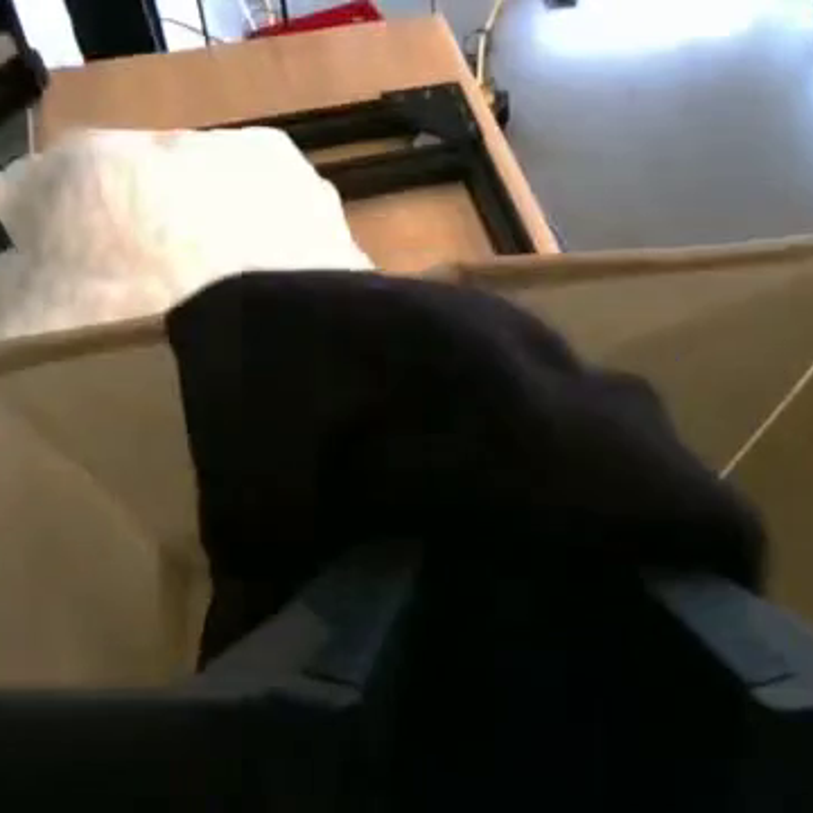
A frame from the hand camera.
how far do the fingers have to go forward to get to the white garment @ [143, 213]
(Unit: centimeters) 23.2cm
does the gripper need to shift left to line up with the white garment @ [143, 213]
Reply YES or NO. YES
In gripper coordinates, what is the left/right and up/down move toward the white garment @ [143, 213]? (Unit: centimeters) left: 13.5cm and up: 2.4cm
